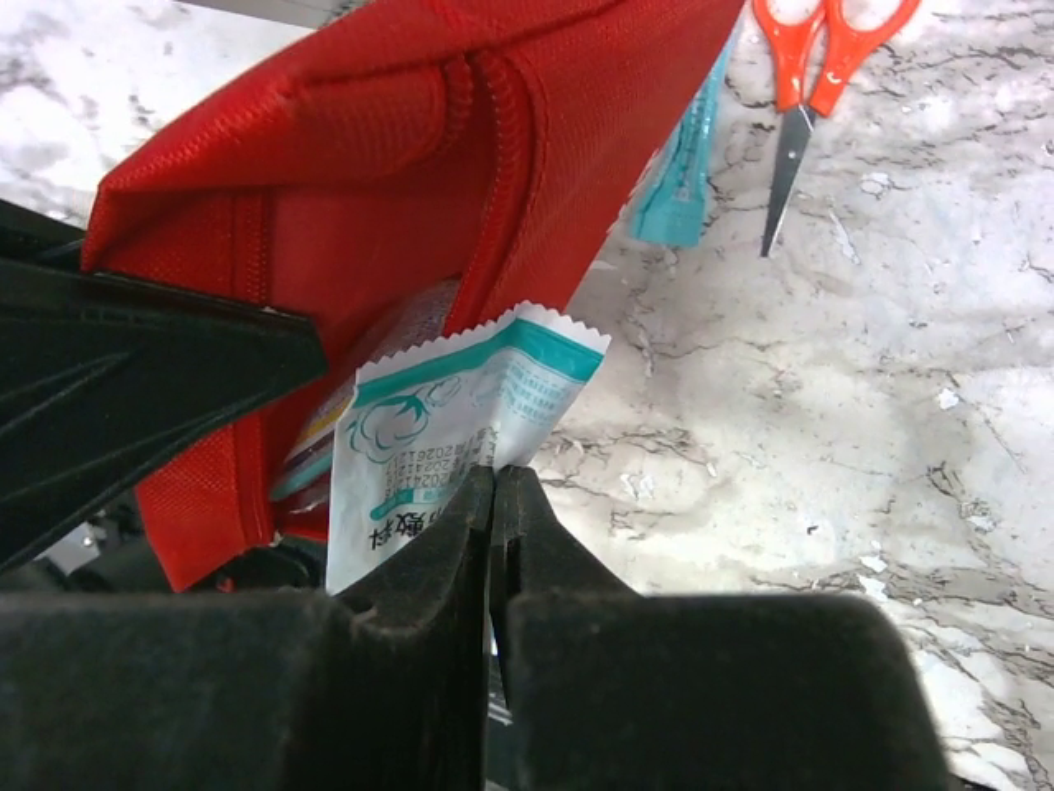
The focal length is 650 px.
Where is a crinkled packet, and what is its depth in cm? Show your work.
Location: (478, 396)
Endpoints: (331, 493), (577, 323)
Size in the image = √((577 - 331)² + (493 - 323)²) = 299 px
Physical size ≈ 6.4 cm
Depth = focal length × physical size / size in the image = 650 × 6.4 / 299 = 13.9 cm
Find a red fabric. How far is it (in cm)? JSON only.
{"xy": [433, 140], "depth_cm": 10.2}
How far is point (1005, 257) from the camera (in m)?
0.189
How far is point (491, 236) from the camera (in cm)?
11.7
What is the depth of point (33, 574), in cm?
32.2
